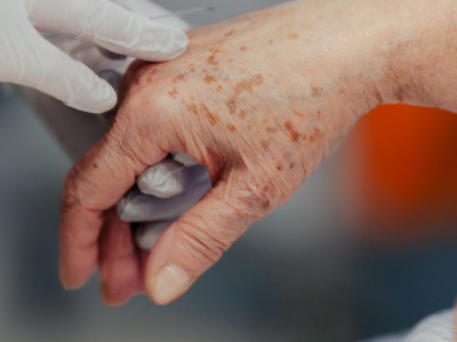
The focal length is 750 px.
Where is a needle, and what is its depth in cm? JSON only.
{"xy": [183, 12], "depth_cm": 36.6}
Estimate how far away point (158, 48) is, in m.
0.339
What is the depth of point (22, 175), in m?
0.493
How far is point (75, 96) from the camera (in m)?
0.329
